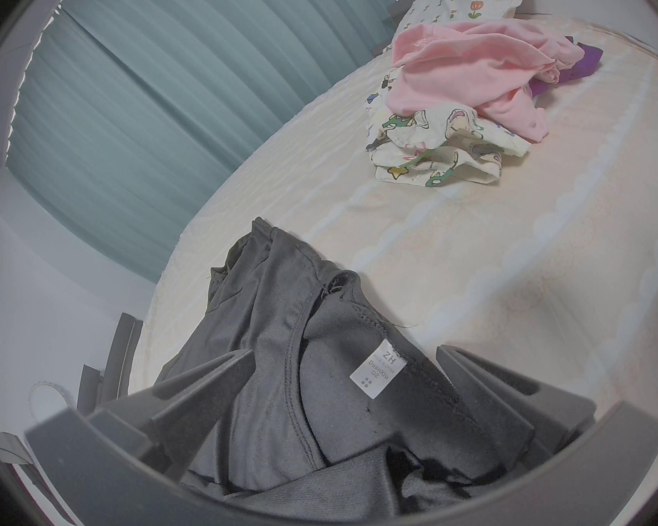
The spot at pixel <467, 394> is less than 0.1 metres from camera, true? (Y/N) Y
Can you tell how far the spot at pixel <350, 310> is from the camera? 0.127 metres
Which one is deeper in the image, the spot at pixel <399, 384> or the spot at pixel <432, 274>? The spot at pixel <432, 274>
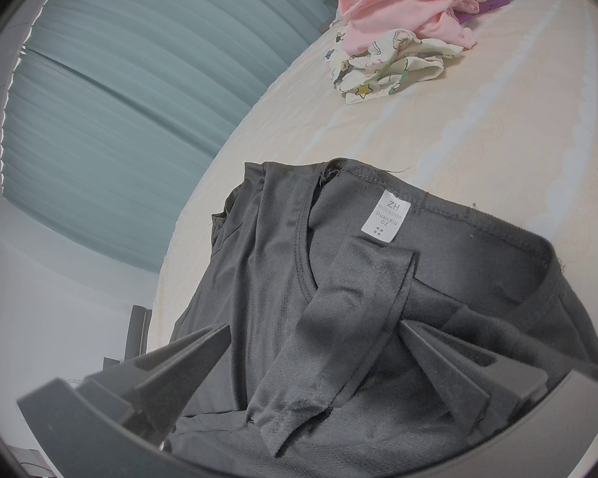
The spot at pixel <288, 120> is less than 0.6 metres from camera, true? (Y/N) Y
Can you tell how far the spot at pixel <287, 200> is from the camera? 0.187 metres
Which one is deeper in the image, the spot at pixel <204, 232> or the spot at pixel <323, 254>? The spot at pixel <204, 232>
